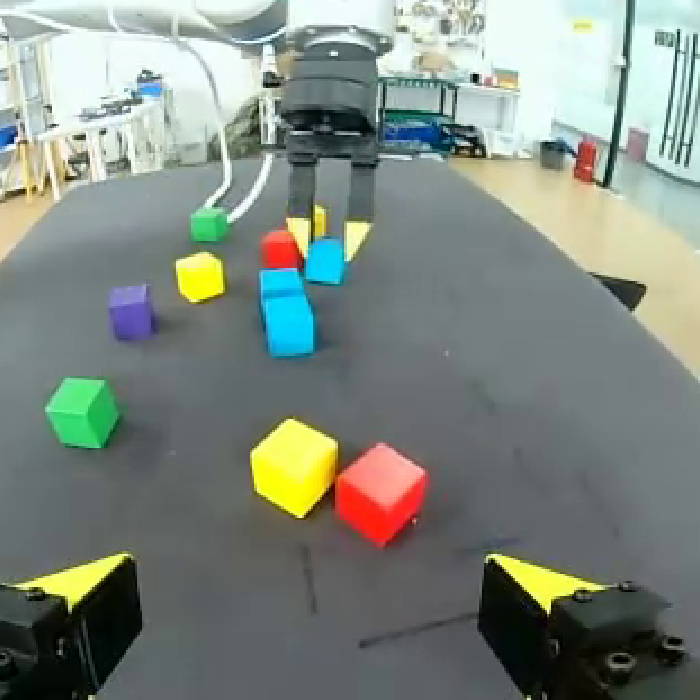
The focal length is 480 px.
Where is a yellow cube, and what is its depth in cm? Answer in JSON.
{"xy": [295, 462], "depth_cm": 21.5}
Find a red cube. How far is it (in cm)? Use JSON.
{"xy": [381, 489], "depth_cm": 20.3}
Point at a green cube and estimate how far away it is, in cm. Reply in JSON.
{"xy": [84, 413], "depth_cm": 23.9}
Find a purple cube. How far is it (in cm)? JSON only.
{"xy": [129, 304], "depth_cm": 32.8}
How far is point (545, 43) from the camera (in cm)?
374.9
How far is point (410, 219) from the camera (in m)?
0.54
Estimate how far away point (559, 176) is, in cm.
394.1
